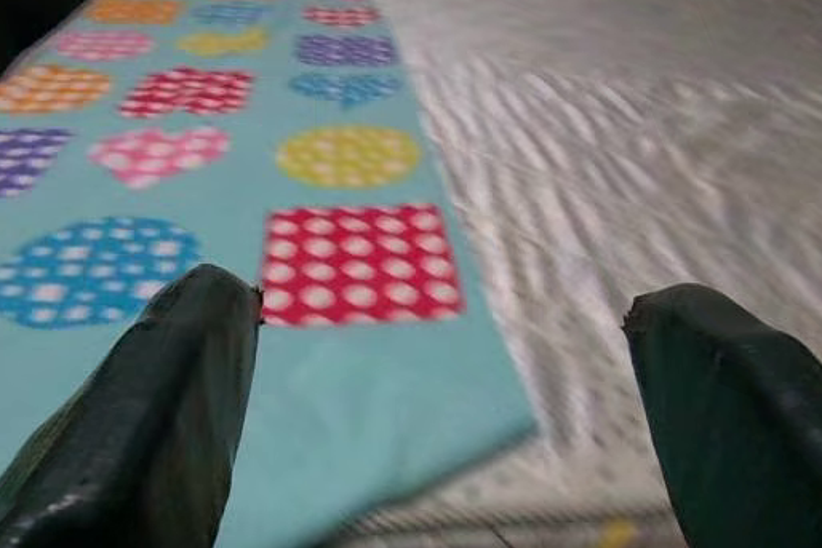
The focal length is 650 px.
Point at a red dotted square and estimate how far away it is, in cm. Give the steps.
Position in the image: (338, 264)
Endpoints: (262, 268), (452, 262)
Apparent span = √((452 − 262)² + (268 − 262)²) = 190 px
Physical span ≈ 13.6 cm
Distance = focal length × physical span ÷ apparent span = 650 × 13.6 ÷ 190 = 46.5 cm
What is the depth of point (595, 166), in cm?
62.0
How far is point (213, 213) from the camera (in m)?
0.518
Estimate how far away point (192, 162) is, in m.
0.592
